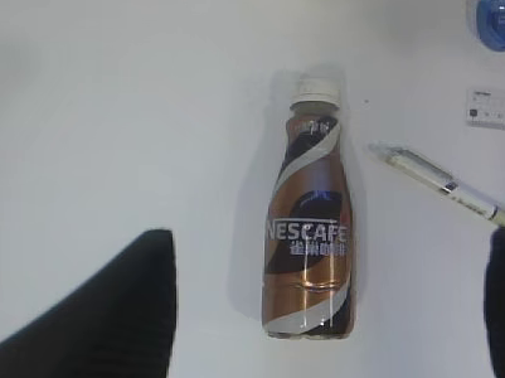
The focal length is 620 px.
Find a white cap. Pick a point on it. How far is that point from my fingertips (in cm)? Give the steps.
Where the fingertips would meet: at (332, 272), depth ≈ 12.0 cm
White cap: at (312, 88), depth ≈ 41.1 cm
Ahead = object depth - fingertip depth = 41.1 - 12.0 = 29.1 cm
Right of the fingertips ≈ -0.8 cm
Down from the fingertips ≈ -4.5 cm
Distance = sqrt(ahead^2 + right^2 + down^2) = sqrt(29.1^2 + (-0.8)^2 + (-4.5)^2) = 29.5 cm
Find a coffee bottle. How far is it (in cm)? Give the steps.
Position in the image: (307, 299)
Opposite edges: (307, 336), (312, 78)
Apparent size = sqrt((312 - 307)^2 + (336 - 78)^2) = 258 px
Physical size ≈ 16.1 cm
Distance from the camera = focal length * physical size / apparent size = 620 * 16.1 / 258 = 38.7 cm
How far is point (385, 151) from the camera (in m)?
0.444
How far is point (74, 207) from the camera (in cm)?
41.4
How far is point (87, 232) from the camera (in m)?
0.412
